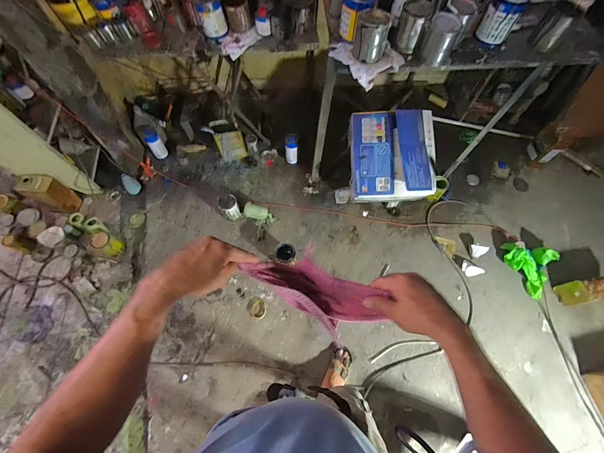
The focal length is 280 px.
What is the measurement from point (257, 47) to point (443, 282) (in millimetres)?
1531

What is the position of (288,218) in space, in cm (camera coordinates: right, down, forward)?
(-7.8, -4.8, 166.1)

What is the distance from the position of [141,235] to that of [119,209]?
25.5 cm

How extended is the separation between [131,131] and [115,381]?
1768 mm

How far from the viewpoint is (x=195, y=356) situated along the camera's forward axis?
1.35 m

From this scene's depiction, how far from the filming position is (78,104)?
1.46m

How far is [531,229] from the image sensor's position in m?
1.62

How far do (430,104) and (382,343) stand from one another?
1.77m

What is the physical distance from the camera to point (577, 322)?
1.39m

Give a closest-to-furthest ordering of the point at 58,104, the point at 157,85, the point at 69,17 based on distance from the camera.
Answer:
1. the point at 69,17
2. the point at 58,104
3. the point at 157,85

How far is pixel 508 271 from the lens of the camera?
1.47 meters

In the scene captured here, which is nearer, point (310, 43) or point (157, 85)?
point (310, 43)

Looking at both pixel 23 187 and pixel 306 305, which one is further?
pixel 23 187

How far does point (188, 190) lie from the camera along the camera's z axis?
1.74m

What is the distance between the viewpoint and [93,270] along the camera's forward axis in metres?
1.54

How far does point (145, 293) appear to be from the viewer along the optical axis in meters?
0.38

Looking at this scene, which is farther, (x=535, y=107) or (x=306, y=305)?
(x=535, y=107)

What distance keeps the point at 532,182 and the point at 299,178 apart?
150.2 cm

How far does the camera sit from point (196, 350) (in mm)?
1355

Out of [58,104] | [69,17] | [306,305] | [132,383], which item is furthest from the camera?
[58,104]

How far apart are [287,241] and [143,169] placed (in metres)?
1.06

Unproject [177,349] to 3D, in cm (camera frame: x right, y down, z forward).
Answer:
(-60.2, 59.6, 135.8)

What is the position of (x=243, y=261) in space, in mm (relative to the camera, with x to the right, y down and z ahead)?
(-96, 58, 459)
